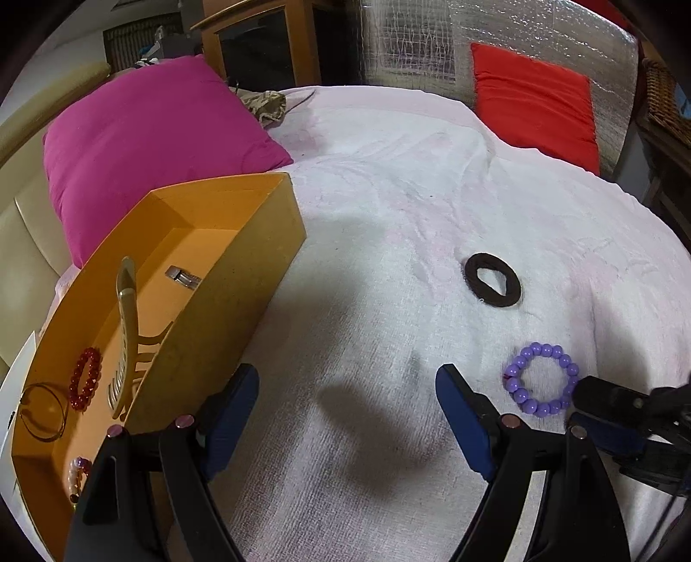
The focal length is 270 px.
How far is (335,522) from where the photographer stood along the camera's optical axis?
9.5 cm

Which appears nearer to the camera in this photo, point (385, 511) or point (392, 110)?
point (385, 511)

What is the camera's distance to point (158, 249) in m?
0.248

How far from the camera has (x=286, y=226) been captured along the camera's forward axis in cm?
18.3

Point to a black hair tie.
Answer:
(492, 281)

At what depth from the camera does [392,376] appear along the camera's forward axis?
143 mm

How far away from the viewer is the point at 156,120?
0.782 feet

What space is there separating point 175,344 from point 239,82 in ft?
3.139

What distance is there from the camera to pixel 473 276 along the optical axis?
18.2cm

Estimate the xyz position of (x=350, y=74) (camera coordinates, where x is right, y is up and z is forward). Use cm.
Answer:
(2.1, 77.7, 68.8)

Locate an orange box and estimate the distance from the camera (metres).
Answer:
(242, 277), 0.147 metres

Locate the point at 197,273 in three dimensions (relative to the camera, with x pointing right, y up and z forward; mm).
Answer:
(-131, 21, 210)

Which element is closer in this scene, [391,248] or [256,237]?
[256,237]

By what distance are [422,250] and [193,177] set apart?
30.5cm

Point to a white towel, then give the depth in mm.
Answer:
(389, 216), 230 mm

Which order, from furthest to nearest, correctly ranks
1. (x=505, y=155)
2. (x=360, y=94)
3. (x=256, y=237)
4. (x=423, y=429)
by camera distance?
(x=360, y=94) > (x=505, y=155) > (x=256, y=237) > (x=423, y=429)

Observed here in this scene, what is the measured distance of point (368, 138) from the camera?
0.398m

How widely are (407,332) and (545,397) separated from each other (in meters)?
0.103

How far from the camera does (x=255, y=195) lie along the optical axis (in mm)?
196

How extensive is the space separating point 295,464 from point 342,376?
5.6 centimetres

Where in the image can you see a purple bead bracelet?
(542, 379)
